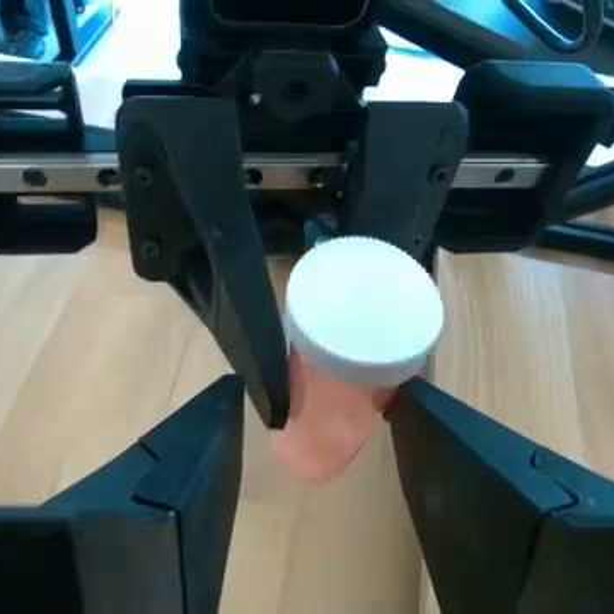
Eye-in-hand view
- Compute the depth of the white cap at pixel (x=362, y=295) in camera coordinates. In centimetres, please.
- Around 9.5cm.
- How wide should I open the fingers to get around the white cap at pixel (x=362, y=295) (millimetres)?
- Around 27mm.
